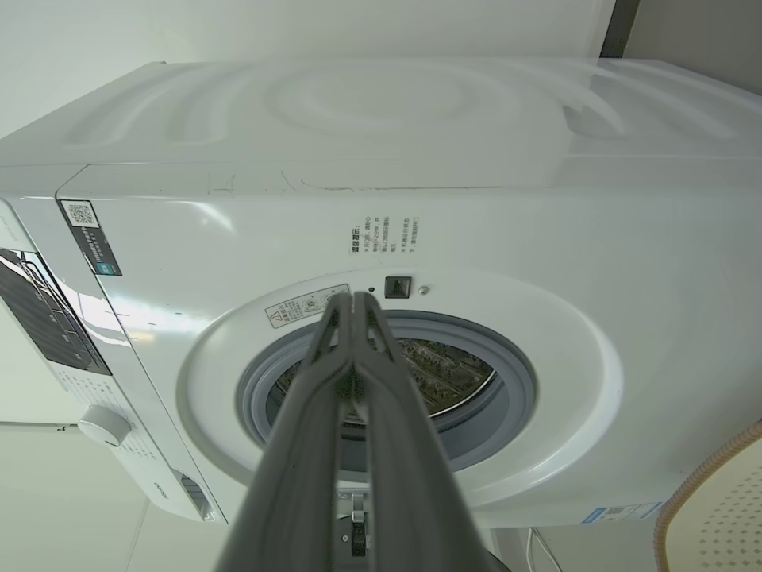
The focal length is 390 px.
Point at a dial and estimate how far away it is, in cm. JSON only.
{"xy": [105, 425], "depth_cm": 44.5}
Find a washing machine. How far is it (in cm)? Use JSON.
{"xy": [557, 206], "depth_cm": 27.2}
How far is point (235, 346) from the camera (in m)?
0.39
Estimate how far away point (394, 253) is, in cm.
29.5
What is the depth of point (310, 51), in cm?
75.9
